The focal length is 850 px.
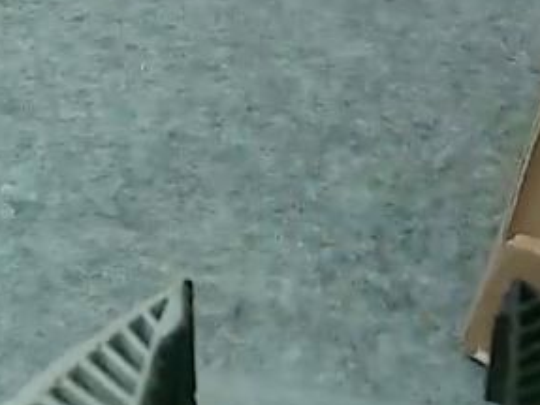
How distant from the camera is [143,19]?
15.30 inches

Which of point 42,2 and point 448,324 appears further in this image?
point 42,2

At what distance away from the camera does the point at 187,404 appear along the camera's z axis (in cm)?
12.0

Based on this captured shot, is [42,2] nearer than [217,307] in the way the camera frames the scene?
No

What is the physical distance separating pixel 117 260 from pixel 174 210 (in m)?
0.030

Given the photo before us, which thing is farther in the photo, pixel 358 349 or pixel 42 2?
pixel 42 2

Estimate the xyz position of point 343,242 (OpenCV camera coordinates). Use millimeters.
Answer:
(26, 14, 298)

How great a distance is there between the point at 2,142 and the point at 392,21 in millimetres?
187

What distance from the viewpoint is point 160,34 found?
1.248 feet

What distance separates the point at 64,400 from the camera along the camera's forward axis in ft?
0.331

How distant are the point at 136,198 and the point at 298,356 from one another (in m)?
0.087

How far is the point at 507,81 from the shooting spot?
1.212 feet

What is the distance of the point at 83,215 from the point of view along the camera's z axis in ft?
0.990

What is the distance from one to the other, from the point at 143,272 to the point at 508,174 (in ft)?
0.478

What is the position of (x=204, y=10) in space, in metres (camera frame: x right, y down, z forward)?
(-0.031, -0.090, 0.396)

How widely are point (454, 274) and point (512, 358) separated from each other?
0.190 metres

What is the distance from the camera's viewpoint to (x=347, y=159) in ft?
1.079

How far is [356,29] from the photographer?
393 millimetres

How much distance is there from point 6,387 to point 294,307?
90 millimetres

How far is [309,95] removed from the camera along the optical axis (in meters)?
0.356

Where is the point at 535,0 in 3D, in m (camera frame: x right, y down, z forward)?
(0.133, -0.101, 0.419)
